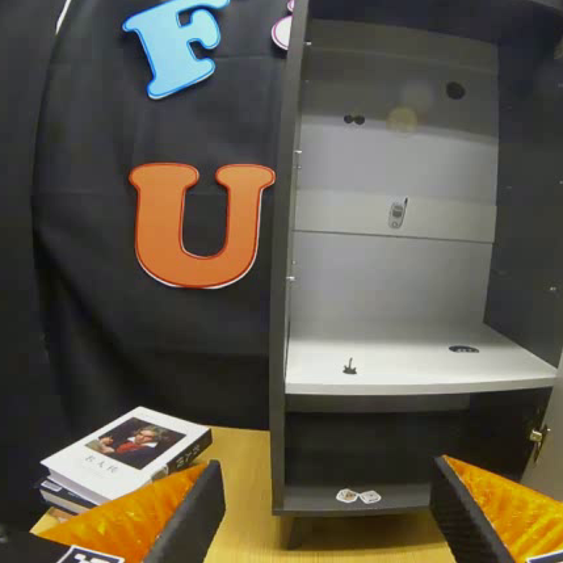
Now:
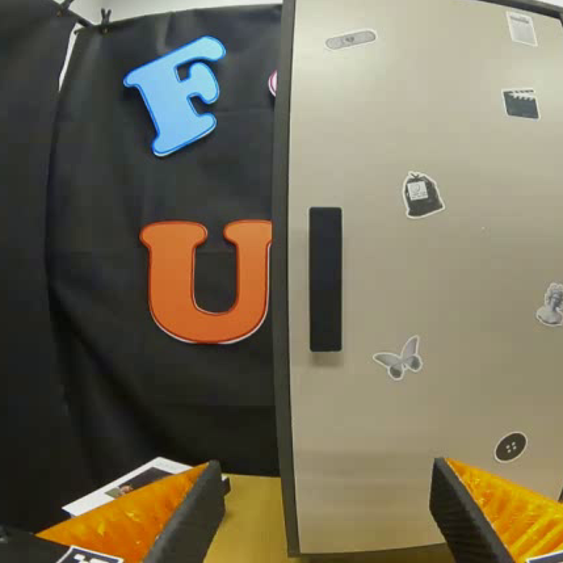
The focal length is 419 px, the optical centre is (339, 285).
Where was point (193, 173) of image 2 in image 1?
[187, 117]
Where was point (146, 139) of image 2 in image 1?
[141, 82]
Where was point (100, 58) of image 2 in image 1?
[100, 4]
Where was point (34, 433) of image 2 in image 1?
[15, 382]
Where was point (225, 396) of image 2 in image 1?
[209, 343]
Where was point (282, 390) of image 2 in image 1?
[275, 343]
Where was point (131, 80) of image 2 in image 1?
[131, 25]
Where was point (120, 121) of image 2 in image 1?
[115, 64]
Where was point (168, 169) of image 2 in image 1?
[162, 112]
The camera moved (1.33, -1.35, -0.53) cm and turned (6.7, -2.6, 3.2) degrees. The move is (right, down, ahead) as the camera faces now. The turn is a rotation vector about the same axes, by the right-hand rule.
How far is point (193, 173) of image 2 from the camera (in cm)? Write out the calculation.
Same point in image 1: (187, 117)
Lens distortion: too large to triangulate
Depth ≈ 85.6 cm
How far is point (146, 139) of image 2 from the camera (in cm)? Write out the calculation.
Same point in image 1: (141, 82)
Lens distortion: too large to triangulate
Depth ≈ 84.5 cm
